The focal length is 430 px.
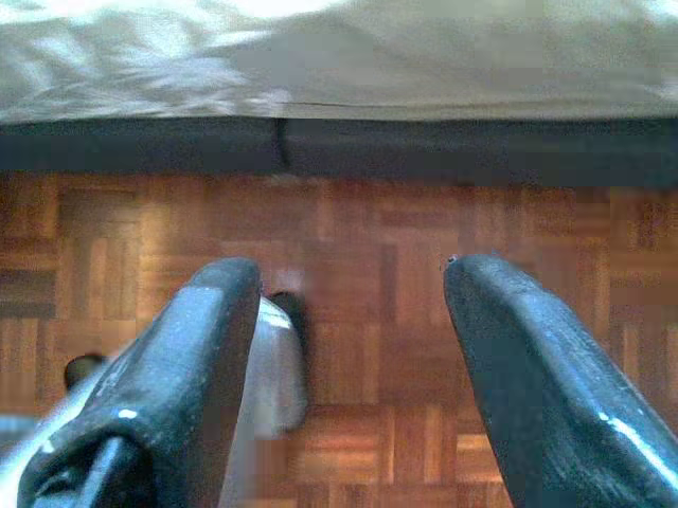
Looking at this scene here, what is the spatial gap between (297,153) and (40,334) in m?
0.516

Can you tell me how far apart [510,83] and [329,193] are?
0.354 m

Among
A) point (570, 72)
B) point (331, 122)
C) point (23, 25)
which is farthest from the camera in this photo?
point (331, 122)

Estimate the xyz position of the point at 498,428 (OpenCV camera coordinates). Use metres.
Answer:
(0.028, 0.031, 0.073)

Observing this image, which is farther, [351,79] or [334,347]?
[334,347]

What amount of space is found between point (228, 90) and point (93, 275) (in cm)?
44.7

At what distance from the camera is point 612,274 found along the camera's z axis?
0.724 m

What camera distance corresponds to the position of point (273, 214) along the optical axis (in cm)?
69.7

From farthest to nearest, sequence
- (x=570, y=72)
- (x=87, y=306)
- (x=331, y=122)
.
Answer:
(x=87, y=306) → (x=331, y=122) → (x=570, y=72)

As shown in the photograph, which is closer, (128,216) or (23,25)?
(23,25)

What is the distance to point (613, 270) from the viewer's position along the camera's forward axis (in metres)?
0.724

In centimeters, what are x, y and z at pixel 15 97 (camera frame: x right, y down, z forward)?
(-29.5, -14.0, 39.0)

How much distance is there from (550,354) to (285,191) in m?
0.657

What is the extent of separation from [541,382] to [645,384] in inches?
33.53

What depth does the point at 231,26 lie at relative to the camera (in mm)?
320

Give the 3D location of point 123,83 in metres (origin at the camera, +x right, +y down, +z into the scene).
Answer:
(-0.191, -0.150, 0.378)

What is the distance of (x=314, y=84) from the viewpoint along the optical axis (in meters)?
0.406

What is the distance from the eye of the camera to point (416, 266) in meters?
0.706

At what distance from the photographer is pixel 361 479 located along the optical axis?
2.301 ft

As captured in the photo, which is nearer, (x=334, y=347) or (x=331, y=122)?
(x=331, y=122)

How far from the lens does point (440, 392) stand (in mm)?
697

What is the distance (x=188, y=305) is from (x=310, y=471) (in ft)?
2.391

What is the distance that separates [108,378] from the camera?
2.31 inches
